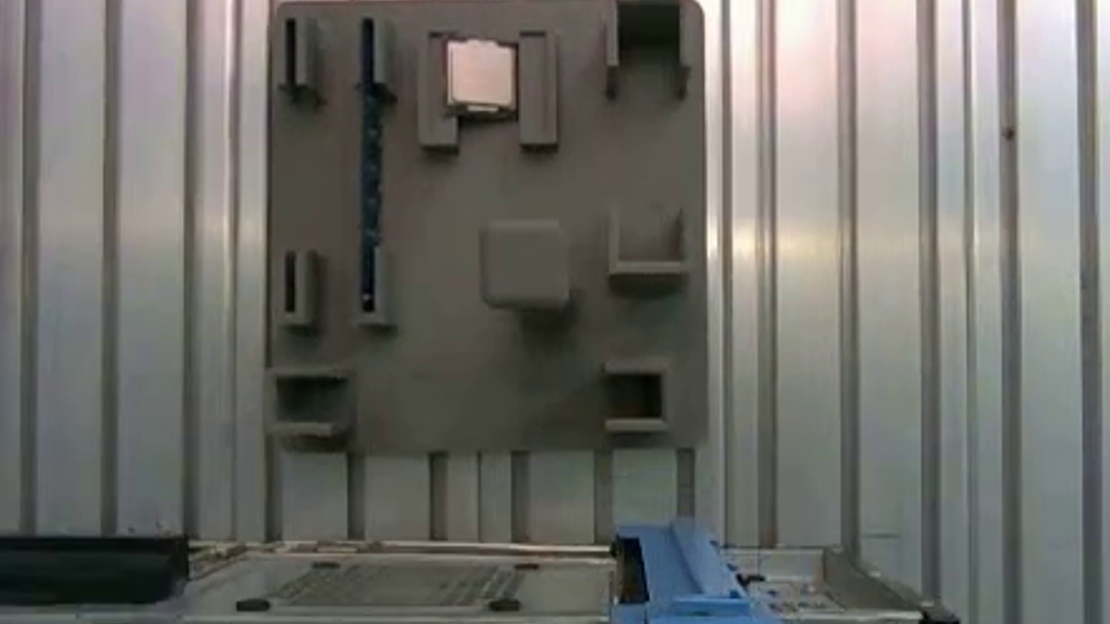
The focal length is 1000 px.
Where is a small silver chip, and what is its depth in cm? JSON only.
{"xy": [479, 66], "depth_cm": 47.1}
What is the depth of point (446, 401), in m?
0.48
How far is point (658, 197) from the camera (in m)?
0.48
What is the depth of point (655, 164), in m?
0.48
